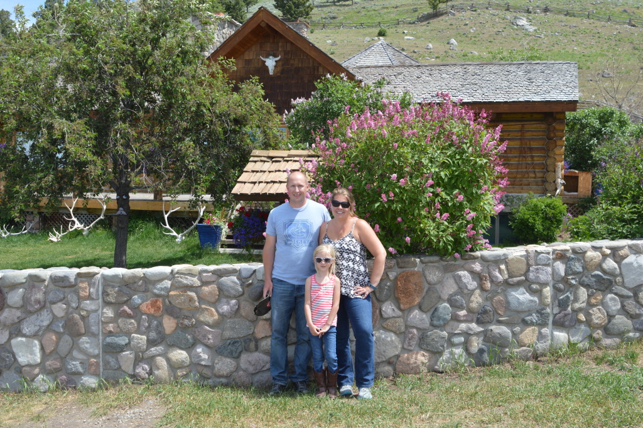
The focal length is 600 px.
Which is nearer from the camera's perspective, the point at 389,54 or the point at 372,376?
the point at 372,376

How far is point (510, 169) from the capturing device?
15234mm

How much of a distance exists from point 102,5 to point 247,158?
3.43m

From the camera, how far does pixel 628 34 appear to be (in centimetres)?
6303

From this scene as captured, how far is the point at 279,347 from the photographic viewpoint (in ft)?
16.7

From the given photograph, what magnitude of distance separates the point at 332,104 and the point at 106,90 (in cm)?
438

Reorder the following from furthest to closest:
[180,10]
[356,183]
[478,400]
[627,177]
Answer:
[180,10] → [627,177] → [356,183] → [478,400]

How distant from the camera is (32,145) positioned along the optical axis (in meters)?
9.54

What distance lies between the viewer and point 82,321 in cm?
539

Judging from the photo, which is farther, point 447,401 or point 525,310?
point 525,310

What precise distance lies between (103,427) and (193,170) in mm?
5924

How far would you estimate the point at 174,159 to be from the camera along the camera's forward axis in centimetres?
1021

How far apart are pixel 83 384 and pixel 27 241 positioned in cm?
980

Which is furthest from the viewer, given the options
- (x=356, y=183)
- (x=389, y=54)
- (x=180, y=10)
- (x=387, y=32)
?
(x=387, y=32)

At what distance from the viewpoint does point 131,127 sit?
1001 centimetres

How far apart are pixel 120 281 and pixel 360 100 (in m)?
7.73

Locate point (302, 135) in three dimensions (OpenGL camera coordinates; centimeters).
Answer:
(-41, 166, -1269)

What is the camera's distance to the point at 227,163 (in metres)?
10.3

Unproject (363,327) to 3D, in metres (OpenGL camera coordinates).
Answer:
(0.34, -0.94, -4.94)

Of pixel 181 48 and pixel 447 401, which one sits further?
pixel 181 48

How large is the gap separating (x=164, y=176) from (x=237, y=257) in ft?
6.55

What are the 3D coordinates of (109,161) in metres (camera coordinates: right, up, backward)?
(-3.80, 0.93, -10.73)

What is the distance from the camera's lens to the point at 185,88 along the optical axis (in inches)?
377
